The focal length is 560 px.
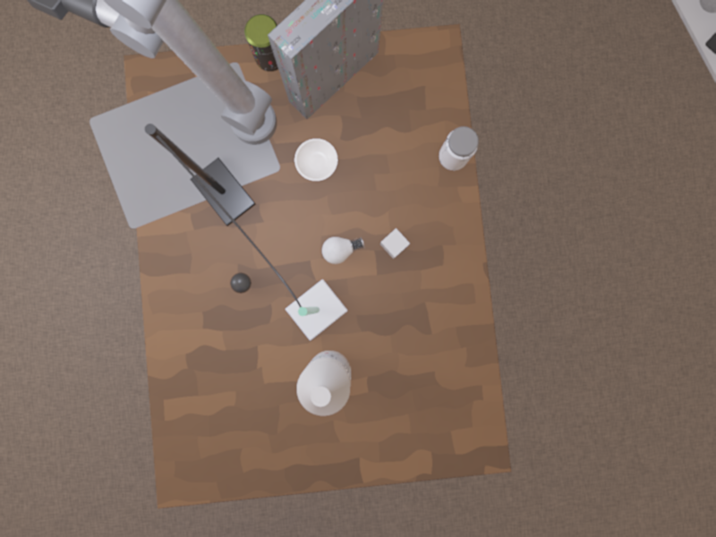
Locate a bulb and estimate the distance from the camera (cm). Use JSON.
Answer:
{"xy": [340, 249], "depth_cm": 112.0}

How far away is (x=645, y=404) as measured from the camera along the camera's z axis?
181.8 cm

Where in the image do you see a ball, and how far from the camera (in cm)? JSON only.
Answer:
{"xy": [240, 283], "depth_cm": 112.5}

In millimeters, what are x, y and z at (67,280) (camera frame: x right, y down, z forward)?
(-954, 40, 1832)

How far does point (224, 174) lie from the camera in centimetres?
116.7

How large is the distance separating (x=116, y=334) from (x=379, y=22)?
4.310 feet

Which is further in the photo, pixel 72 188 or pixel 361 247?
pixel 72 188

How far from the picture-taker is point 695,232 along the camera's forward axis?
6.090 ft

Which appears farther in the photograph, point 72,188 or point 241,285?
point 72,188

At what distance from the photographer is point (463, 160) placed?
1.10 metres

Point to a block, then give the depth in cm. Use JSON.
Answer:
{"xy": [394, 243], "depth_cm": 113.3}

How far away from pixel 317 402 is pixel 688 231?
157.4cm

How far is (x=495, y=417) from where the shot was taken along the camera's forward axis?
1153 millimetres

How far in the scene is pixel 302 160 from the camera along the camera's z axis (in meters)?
1.18

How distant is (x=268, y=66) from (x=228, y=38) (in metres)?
0.84

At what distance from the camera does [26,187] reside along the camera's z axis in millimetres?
1852

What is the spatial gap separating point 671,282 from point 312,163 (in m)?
1.34

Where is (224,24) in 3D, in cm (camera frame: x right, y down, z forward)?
(-45.4, -82.7, 189.2)

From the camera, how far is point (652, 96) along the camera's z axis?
1.89 meters

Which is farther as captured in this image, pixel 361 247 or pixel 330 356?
pixel 361 247

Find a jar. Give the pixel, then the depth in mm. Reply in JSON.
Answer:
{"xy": [458, 148], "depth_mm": 1070}
